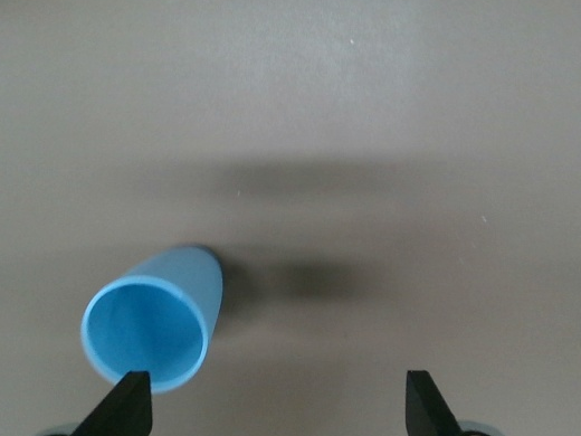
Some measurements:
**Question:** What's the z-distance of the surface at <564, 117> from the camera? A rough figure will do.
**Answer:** The camera depth at the surface at <564, 117> is 33 centimeters.

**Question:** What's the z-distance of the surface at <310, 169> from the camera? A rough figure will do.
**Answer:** The camera depth at the surface at <310, 169> is 35 centimeters.

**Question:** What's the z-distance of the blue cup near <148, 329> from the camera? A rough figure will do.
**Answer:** The camera depth at the blue cup near <148, 329> is 34 centimeters.

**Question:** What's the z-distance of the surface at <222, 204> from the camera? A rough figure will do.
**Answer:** The camera depth at the surface at <222, 204> is 36 centimeters.

